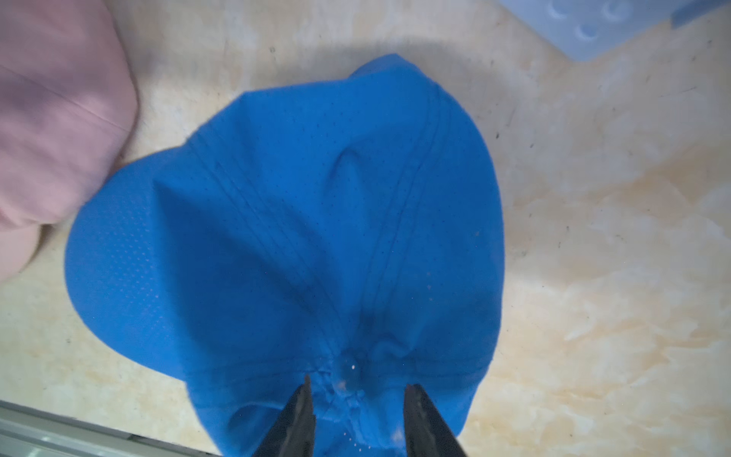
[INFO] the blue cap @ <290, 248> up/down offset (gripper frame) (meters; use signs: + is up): 0.040
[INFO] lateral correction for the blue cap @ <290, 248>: left
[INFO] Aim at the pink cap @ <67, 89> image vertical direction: up
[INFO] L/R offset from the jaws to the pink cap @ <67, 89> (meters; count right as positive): -0.140
